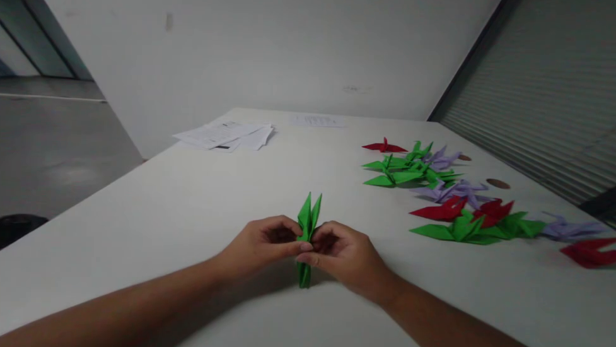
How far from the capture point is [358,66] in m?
0.955

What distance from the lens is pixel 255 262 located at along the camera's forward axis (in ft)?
0.873

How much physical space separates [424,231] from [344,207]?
0.546ft

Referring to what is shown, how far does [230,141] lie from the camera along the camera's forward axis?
69.0 cm

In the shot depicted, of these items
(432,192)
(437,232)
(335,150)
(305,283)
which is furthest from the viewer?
(335,150)

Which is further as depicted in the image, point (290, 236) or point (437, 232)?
point (437, 232)

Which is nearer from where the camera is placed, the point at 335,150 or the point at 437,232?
the point at 437,232

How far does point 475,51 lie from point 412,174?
3.046 feet

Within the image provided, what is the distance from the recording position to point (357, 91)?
3.443ft

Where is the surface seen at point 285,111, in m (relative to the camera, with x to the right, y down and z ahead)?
(-0.120, -0.437, 1.020)

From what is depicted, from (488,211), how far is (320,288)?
41.2 cm

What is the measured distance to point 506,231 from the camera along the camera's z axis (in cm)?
44.0

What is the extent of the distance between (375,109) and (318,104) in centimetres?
33.0

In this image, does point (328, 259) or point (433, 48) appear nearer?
point (328, 259)

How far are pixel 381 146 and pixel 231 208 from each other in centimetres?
55.8

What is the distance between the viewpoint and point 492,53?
2.713ft

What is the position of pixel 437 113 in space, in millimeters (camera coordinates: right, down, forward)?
(712, -440, 1100)

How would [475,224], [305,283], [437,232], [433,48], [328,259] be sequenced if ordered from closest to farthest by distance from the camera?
[328,259]
[305,283]
[475,224]
[437,232]
[433,48]

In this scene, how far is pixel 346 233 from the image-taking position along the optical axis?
27.8cm

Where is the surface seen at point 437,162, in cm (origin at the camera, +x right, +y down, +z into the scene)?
(41.0, -5.1, 64.9)

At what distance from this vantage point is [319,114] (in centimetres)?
103.0

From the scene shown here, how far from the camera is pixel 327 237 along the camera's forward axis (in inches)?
12.13

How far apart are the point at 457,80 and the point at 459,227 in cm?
103.3
